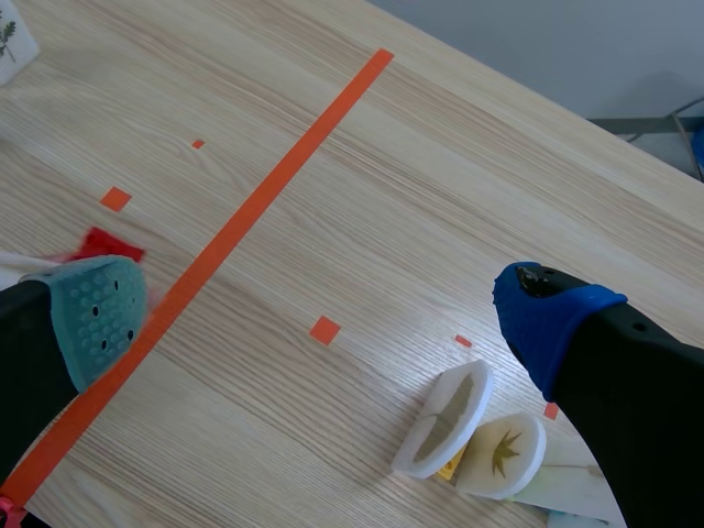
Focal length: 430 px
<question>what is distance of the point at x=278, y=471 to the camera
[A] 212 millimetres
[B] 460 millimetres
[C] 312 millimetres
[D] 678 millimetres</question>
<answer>[C]</answer>
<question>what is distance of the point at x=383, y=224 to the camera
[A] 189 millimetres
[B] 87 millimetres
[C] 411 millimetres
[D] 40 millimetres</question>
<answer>[C]</answer>
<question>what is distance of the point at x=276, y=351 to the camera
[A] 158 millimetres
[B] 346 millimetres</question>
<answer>[B]</answer>
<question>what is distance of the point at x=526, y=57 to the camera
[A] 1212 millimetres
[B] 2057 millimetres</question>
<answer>[A]</answer>
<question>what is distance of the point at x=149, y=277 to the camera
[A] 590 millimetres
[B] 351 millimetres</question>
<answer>[B]</answer>
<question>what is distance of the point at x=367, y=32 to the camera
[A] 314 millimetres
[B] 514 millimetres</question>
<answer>[B]</answer>
